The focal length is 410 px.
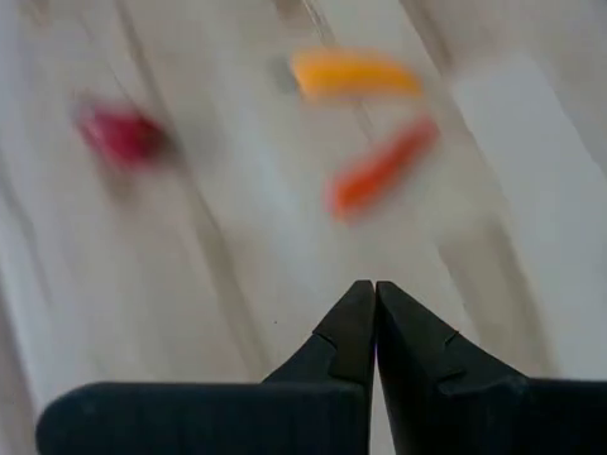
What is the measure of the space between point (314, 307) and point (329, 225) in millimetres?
36

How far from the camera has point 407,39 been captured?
0.192m

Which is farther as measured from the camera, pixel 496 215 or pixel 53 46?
pixel 53 46

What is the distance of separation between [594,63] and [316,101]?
0.131 metres

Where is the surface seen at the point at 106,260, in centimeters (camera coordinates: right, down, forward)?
(-8.6, 1.5, 18.9)

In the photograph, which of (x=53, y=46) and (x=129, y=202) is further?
(x=53, y=46)

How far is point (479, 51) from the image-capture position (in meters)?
0.187

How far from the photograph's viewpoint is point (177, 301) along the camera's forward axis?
0.592 ft

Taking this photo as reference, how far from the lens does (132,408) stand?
0.036 m

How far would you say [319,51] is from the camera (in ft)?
0.646

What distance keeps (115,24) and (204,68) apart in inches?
2.13

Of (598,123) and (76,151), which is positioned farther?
(76,151)

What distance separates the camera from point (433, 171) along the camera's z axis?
178mm

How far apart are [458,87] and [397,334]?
148mm

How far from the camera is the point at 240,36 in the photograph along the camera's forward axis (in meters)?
0.204

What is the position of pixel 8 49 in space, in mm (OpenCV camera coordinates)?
(-148, -89, 219)

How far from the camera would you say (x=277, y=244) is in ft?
0.590
